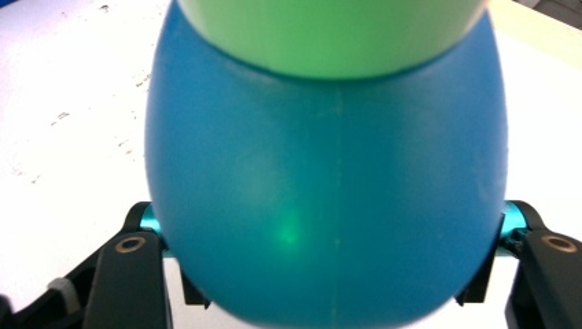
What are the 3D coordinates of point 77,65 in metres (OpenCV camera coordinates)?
(-0.197, -0.092, 0.274)

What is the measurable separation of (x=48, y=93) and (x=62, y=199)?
11.1 cm

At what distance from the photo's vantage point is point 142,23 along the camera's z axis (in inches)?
11.83

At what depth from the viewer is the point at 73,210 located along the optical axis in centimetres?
20.5

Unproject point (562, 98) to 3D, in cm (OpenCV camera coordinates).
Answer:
(22.4, -5.5, 24.4)

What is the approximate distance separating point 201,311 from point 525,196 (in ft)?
0.736

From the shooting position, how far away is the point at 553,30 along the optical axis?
0.933ft

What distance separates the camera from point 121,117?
244mm

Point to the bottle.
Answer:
(330, 199)

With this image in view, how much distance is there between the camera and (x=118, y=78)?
0.265 metres

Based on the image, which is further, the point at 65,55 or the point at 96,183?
the point at 65,55

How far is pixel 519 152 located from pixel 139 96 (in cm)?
30.6

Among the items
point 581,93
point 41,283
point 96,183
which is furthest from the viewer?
point 581,93

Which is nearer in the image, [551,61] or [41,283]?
[41,283]

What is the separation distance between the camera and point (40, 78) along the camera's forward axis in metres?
0.267

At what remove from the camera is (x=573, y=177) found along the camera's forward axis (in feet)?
0.687

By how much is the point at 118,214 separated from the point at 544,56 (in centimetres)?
37.7

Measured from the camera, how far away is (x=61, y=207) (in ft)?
0.676
